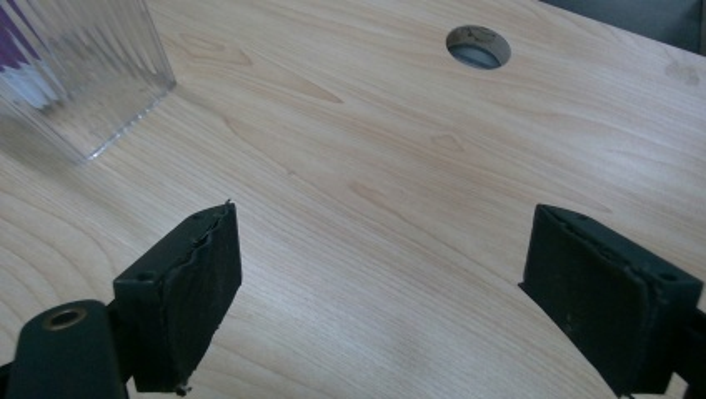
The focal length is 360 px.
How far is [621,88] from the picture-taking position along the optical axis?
26.1 centimetres

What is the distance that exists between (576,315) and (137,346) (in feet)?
0.291

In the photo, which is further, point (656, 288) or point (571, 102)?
point (571, 102)

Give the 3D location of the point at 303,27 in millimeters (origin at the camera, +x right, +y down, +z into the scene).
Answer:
(-37, -131, 274)

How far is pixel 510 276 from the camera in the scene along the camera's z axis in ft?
0.622

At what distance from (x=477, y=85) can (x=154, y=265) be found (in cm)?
24.4

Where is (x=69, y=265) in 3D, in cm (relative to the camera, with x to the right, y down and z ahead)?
(-14.1, 3.3, 17.9)

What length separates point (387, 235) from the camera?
197 millimetres

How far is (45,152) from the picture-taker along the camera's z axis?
0.210 metres

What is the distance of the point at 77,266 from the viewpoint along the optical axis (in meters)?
0.178

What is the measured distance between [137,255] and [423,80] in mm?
207

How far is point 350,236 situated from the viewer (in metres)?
0.195

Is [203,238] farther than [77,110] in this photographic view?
No

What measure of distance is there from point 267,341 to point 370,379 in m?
0.050

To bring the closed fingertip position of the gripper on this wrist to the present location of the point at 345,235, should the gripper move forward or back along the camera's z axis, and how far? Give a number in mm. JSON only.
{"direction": "forward", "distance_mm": 83}

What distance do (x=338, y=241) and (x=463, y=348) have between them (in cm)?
8.0

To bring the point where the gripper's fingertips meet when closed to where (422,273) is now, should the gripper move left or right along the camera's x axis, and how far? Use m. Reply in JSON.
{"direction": "right", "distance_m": 0.027}

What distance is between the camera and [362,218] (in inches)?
7.89

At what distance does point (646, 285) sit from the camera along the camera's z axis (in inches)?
2.46

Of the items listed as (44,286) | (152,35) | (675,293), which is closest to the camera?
(675,293)

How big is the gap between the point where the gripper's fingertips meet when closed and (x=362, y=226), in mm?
86

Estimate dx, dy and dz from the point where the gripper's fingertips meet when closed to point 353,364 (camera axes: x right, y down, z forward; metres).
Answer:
(-0.008, 0.069, 0.053)

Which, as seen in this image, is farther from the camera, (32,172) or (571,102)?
(571,102)

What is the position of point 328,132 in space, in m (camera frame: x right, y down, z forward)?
(-0.015, -0.042, 0.227)

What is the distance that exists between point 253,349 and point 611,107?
27.8 centimetres

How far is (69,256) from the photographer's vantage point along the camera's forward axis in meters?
0.180

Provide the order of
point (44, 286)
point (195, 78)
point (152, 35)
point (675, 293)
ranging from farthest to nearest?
point (195, 78)
point (152, 35)
point (44, 286)
point (675, 293)
